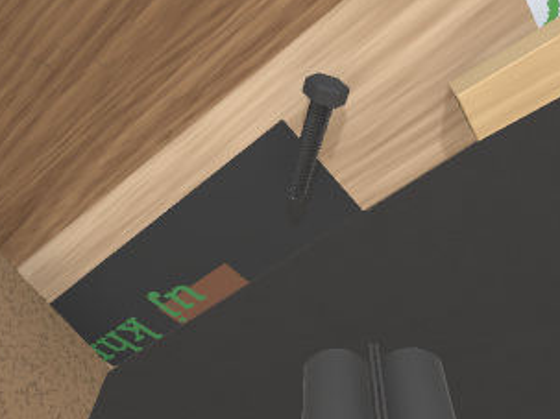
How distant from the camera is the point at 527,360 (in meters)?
1.163

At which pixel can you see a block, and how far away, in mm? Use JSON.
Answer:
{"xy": [542, 65], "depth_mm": 133}

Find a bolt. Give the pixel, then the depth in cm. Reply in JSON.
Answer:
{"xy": [316, 120], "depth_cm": 14.9}

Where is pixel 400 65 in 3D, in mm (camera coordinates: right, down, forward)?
(38, -45, 147)

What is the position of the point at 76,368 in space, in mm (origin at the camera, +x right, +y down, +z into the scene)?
(-97, 76, 220)

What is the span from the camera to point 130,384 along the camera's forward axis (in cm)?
130.4

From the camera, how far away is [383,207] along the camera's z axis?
3.000 ft

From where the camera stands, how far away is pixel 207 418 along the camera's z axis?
1.390 meters

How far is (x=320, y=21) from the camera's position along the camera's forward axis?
14.2 cm

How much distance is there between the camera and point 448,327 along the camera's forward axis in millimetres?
1104

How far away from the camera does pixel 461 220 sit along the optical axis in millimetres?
921

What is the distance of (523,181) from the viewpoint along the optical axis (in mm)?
862
